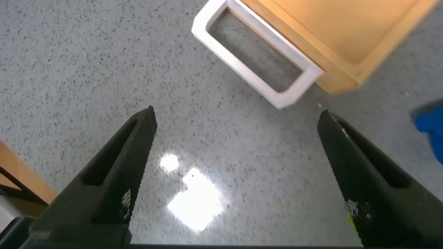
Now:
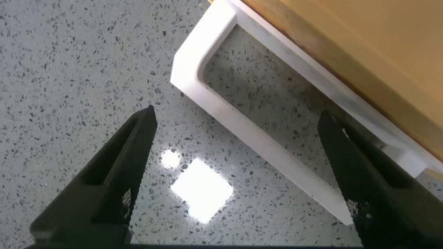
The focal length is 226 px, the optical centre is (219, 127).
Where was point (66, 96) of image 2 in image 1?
[125, 49]
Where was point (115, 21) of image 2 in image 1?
[159, 6]
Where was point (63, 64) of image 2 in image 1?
[126, 30]
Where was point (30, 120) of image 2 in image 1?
[101, 63]
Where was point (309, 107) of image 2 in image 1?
[267, 57]
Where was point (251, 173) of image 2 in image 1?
[233, 96]
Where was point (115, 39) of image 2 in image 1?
[159, 16]
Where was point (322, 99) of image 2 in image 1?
[275, 52]
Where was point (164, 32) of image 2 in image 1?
[187, 13]
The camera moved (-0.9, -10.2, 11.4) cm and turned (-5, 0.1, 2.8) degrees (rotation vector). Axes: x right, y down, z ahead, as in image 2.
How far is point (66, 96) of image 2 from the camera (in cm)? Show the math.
Same point in image 1: (125, 49)
Lens distortion: small
With the camera's turn undone = (125, 49) rotated by (5, -0.1, -2.8) degrees = (117, 31)
Disparity in y = 31 − 96 = -65 px
Pixels from centre = 31 − 127 = -96 px
Depth = (focal length × move down − pixels from centre × move ahead) / disparity = (226 × (-10.2) − (-96) × 11.4) / (-65) = (-2305.2 − (-1094.4)) / (-65) = -1210.8 / (-65) = 18.6 cm
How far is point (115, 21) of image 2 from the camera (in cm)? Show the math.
Same point in image 1: (159, 6)
Lens distortion: small
With the camera's turn undone = (159, 6) rotated by (5, -0.1, -2.8) degrees = (149, -17)
Disparity in y = -17 − 21 = -38 px
Pixels from centre = -17 − 127 = -144 px
Depth = (focal length × move down − pixels from centre × move ahead) / disparity = (226 × (-10.2) − (-144) × 11.4) / (-38) = (-2305.2 − (-1641.6)) / (-38) = -663.6 / (-38) = 17.5 cm
